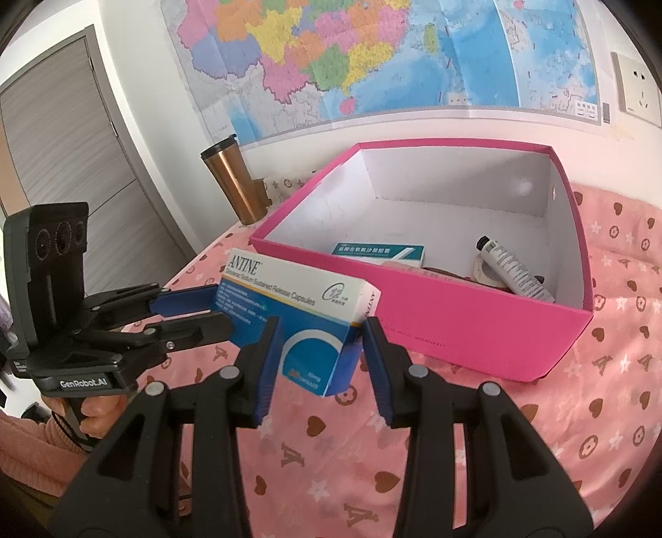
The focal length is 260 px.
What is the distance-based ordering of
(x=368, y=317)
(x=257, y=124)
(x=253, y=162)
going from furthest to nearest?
(x=253, y=162), (x=257, y=124), (x=368, y=317)

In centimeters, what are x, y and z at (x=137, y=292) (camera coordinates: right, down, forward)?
(-14.9, 2.7, 16.8)

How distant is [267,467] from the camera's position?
160 mm

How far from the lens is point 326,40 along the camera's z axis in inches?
11.70

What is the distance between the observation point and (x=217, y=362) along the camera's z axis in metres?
0.270

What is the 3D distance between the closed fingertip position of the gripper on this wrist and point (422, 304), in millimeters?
72

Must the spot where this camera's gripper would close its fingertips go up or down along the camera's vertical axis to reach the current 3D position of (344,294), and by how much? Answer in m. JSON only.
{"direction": "up", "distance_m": 0.020}

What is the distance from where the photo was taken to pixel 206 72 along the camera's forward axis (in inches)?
18.93

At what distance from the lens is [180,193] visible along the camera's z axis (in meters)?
1.167

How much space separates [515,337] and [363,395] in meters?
0.133

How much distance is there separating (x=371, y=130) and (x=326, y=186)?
0.150 metres

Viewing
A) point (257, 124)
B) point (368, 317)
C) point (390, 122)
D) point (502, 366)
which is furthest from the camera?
point (257, 124)

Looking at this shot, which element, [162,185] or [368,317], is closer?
[368,317]

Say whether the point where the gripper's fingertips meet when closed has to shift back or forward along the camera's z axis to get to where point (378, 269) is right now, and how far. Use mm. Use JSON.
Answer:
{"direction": "forward", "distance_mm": 30}

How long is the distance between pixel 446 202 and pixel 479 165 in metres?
0.085

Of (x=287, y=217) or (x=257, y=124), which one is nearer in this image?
(x=287, y=217)

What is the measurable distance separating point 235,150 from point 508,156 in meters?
0.480

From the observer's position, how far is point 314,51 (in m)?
0.323

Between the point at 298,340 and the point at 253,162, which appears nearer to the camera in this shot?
the point at 298,340

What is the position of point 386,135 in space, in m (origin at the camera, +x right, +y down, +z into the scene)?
(0.107, -0.202, 0.372)

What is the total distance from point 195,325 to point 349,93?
0.400 m

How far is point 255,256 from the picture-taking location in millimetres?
157

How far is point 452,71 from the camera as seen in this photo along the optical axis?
0.236 metres

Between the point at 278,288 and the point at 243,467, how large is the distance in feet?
0.575

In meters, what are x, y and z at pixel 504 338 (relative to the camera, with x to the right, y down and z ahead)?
(0.117, 0.050, 0.126)

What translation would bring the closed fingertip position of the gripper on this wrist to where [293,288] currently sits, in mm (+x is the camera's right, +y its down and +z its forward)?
(-16, -21, 5)

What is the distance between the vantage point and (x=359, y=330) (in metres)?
0.119
